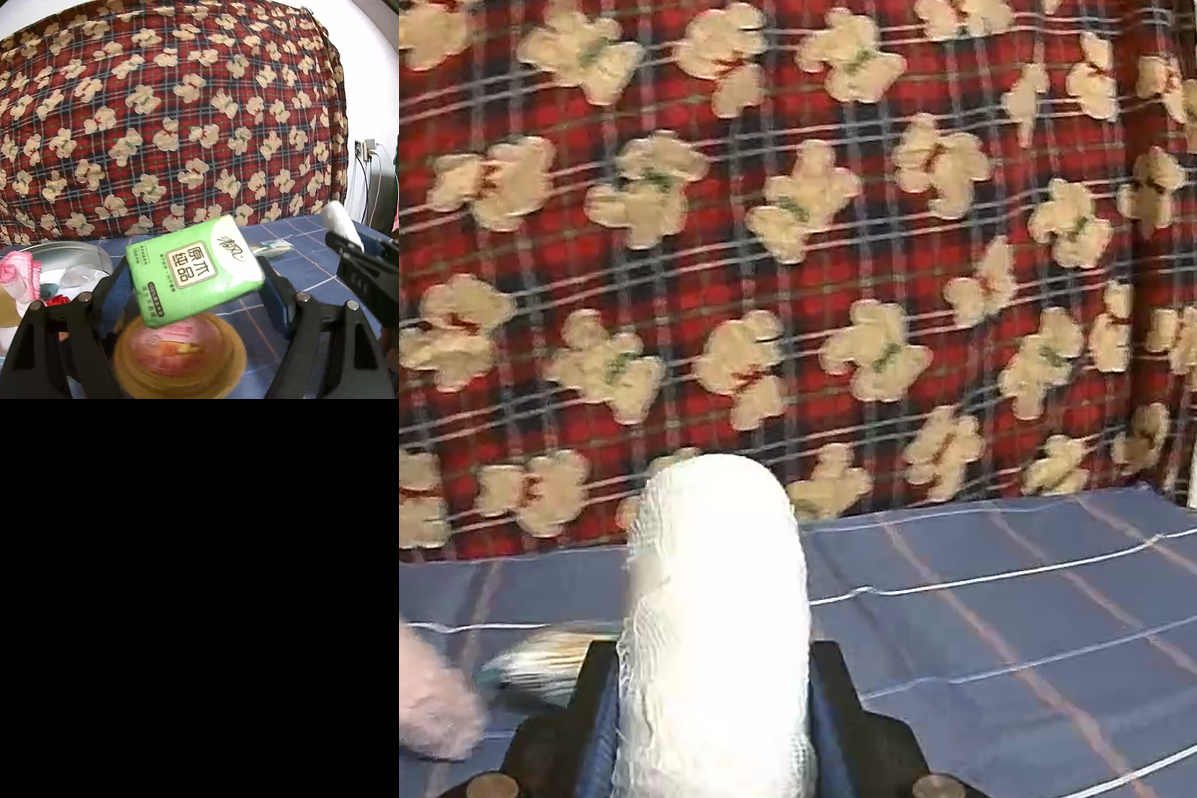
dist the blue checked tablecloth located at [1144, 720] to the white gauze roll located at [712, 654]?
25.2 cm.
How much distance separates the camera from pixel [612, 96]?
38.3 cm.
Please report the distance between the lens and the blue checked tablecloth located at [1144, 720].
25.4 cm.
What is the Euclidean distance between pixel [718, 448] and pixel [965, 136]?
28.7 cm.
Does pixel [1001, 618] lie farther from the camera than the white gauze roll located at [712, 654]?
Yes.
